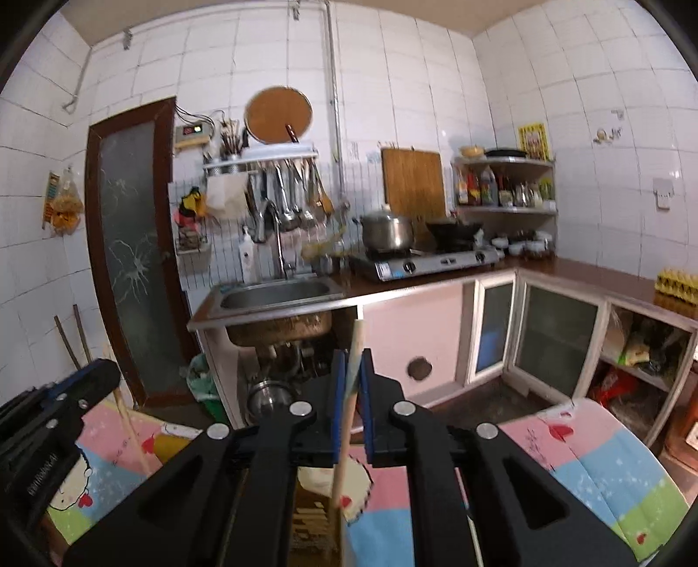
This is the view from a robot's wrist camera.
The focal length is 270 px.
Distance of the spot at pixel (528, 163) from the lens (metres)? Just the number. 1.36
When you look at this picture and think about how far things are from the camera, which would you say is nearer, the spot at pixel (201, 191) or the spot at pixel (448, 151)? spot at pixel (201, 191)
Estimate depth: the spot at pixel (203, 140). [metres] Just the number. 1.10
Estimate how far from the lens the spot at pixel (502, 287) is. [metres] Just the number. 1.23
Estimate the true distance between the spot at pixel (528, 163) and the spot at pixel (502, 309). [metres] Just the number. 1.01
What's the depth to the spot at pixel (502, 309) (metres)? Just the number. 1.27
